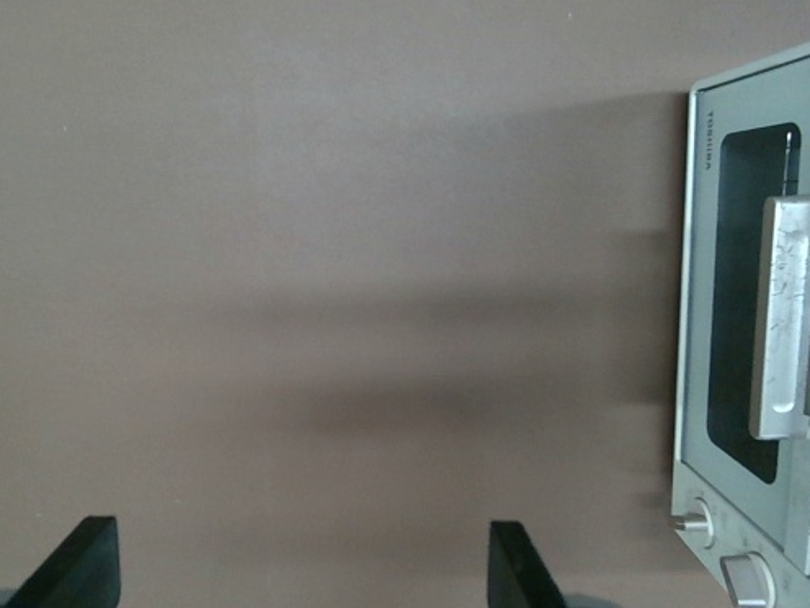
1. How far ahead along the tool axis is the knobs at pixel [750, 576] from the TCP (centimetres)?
Looks like 23.2 cm.
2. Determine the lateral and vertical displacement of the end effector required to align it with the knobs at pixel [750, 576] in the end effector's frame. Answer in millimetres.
Shift 264 mm right and 152 mm down.
